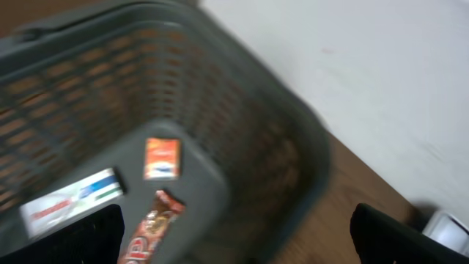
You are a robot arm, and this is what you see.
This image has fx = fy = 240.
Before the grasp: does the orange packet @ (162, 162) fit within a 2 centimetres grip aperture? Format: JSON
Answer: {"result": false}
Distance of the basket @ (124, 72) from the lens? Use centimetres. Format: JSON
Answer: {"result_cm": 32.9}
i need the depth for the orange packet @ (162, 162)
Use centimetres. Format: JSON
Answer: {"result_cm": 42.4}
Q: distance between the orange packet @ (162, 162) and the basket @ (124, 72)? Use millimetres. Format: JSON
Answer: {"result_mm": 168}
